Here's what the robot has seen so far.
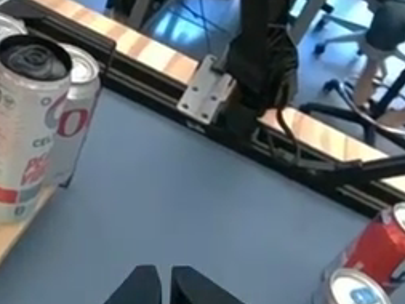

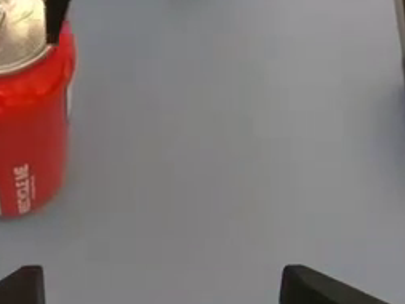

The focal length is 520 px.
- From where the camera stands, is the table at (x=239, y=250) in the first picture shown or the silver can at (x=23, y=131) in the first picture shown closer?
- the silver can
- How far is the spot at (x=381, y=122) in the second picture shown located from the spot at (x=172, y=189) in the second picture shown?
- 15.8 centimetres
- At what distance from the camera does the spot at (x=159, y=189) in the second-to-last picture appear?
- 62.0 centimetres
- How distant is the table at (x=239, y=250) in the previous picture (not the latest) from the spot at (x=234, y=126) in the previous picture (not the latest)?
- 19.3 centimetres
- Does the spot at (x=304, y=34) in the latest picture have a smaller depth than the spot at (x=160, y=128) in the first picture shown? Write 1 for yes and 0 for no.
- 1
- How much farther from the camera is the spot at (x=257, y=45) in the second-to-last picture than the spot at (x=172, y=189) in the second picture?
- 32.3 centimetres
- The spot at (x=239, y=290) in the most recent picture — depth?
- 27.8 centimetres
